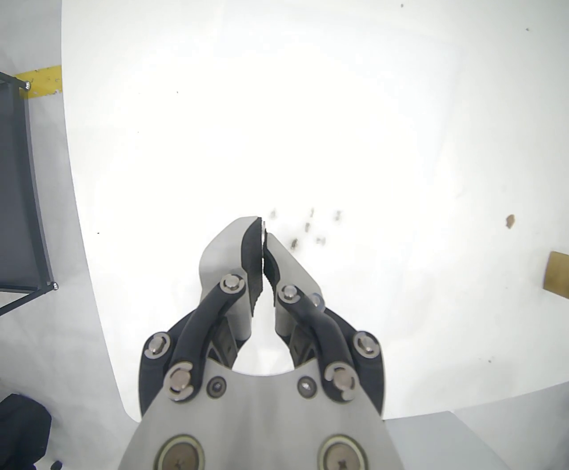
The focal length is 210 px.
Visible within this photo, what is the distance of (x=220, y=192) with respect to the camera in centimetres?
18.2

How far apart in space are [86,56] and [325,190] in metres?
0.227

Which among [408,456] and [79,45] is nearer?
[79,45]

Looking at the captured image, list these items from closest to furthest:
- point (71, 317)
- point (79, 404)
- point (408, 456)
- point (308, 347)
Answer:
1. point (308, 347)
2. point (408, 456)
3. point (71, 317)
4. point (79, 404)

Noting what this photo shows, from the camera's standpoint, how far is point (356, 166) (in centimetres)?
18.1

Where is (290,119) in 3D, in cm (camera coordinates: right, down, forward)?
(1.7, -9.6, 17.2)

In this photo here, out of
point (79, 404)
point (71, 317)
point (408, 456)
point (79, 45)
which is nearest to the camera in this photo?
point (79, 45)

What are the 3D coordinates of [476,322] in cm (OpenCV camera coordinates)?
(23.0, 9.5, 22.0)

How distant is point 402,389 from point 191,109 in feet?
1.188

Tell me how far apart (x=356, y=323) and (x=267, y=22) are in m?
0.278

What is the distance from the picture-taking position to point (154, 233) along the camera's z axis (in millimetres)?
187

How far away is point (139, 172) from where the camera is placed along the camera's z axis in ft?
0.578

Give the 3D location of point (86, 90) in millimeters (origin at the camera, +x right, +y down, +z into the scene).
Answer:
(-151, -121, 161)

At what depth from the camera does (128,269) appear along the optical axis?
0.635 feet

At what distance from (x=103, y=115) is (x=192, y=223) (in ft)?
0.372

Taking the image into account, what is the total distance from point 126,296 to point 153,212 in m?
0.088

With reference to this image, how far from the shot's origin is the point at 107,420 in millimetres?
857

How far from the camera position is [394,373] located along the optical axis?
0.230 m

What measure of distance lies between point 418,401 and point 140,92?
43.3cm

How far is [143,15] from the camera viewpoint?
151 mm

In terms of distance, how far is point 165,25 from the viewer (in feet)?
0.505

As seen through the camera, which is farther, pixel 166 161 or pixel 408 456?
pixel 408 456

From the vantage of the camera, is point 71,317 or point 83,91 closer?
point 83,91
